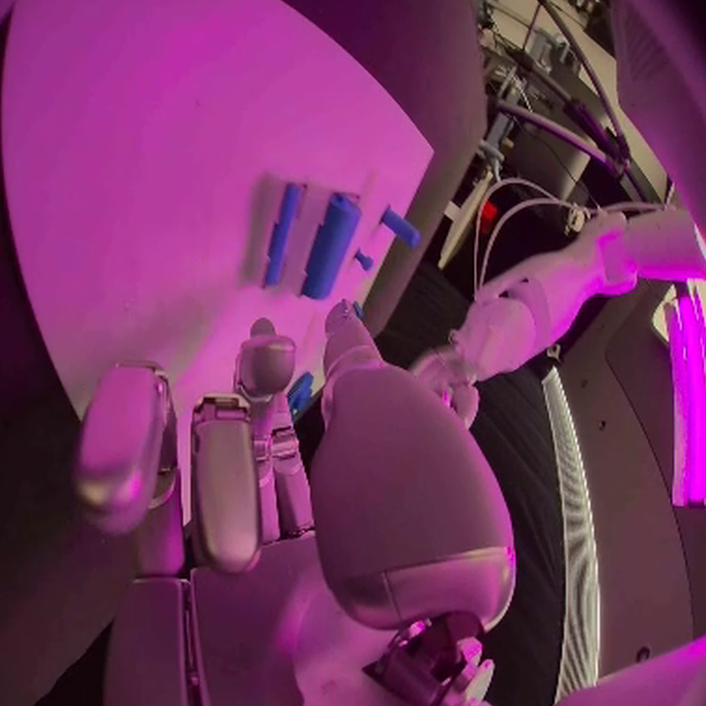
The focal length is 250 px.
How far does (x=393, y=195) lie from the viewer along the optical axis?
265mm

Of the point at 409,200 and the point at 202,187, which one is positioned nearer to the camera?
the point at 202,187

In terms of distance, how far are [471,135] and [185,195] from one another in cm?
57.8

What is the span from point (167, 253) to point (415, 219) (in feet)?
1.39

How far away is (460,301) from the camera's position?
249.8 cm

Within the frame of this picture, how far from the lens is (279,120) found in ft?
0.33

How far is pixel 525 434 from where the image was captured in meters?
1.74

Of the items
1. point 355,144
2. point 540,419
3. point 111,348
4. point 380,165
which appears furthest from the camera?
point 540,419

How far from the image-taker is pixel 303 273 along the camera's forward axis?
17.2cm

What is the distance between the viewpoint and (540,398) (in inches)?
93.20

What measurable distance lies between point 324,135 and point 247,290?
0.300 feet

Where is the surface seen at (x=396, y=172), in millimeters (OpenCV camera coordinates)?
(49, -152, 242)

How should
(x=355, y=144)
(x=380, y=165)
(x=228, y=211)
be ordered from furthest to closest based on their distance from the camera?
(x=380, y=165), (x=355, y=144), (x=228, y=211)

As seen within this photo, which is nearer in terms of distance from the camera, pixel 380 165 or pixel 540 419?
pixel 380 165

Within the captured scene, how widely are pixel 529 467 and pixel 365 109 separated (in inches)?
79.54

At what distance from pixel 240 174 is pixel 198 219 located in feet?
0.09

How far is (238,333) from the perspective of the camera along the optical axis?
166mm

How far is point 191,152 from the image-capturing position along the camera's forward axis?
7.4 centimetres

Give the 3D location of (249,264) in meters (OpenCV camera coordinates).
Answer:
(-0.061, -0.044, 0.140)

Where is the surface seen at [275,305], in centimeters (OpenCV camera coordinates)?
(-6.0, -3.1, 19.1)

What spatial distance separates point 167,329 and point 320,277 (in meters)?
0.10

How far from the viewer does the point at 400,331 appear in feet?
5.45

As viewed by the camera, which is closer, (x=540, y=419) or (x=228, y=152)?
(x=228, y=152)
